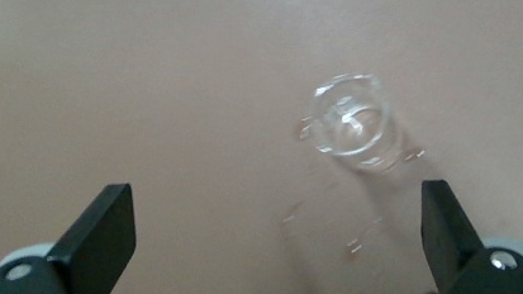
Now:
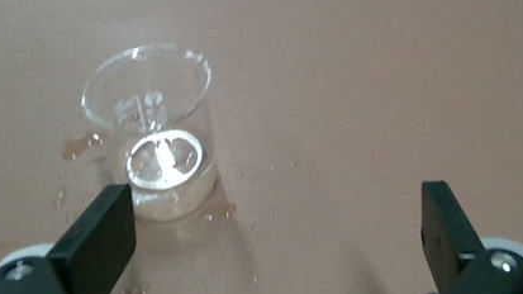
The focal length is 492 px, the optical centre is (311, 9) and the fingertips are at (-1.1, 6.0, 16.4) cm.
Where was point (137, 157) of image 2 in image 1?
[345, 134]
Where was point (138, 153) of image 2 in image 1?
[344, 132]
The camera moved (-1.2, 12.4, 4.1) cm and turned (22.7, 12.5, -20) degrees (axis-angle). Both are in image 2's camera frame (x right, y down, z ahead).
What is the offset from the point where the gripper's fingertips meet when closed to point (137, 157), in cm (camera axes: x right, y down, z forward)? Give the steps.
Match in image 1: (345, 134)
Lens distortion: small
Without the rotation = (345, 134) rotated by (-22.7, -12.5, 20) degrees = (138, 365)
Parallax in y = 365 - 157 = 208 px
Pixels from centre = 365 - 9 = 356 px
Depth = (focal length * move down - pixels from centre * move ahead) / parallax = (492 * 12.4 - 356 * 4.1) / 208 = (6100.8 - 1459.6) / 208 = 4641.2 / 208 = 22.3 cm
Right of the camera = (x - centre x) * depth / focal length = (137 - 311) * 22.3 / 492 = -7.9 cm
Down from the camera = (y - centre y) * depth / focal length = (157 - 9) * 22.3 / 492 = 6.7 cm
Offset = (right, down, depth) - fingertips = (-7.9, 6.7, 22.3) - (-1.1, 6.0, 16.4) = (-6.8, 0.7, 5.9) cm
Between the fingers? no
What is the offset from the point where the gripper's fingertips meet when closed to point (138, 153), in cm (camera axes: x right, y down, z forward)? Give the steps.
Match in image 1: (344, 132)
Lens distortion: small
Without the rotation = (344, 132) rotated by (-22.7, -12.5, 20) degrees = (138, 362)
Parallax in y = 362 - 153 = 209 px
Pixels from centre = 362 - 9 = 353 px
Depth = (focal length * move down - pixels from centre * move ahead) / parallax = (492 * 12.4 - 353 * 4.1) / 209 = (6100.8 - 1447.3) / 209 = 4653.5 / 209 = 22.3 cm
Right of the camera = (x - centre x) * depth / focal length = (138 - 311) * 22.3 / 492 = -7.8 cm
Down from the camera = (y - centre y) * depth / focal length = (153 - 9) * 22.3 / 492 = 6.5 cm
Offset = (right, down, depth) - fingertips = (-7.8, 6.5, 22.3) - (-1.1, 6.0, 16.4) = (-6.7, 0.5, 5.9) cm
Between the fingers? no
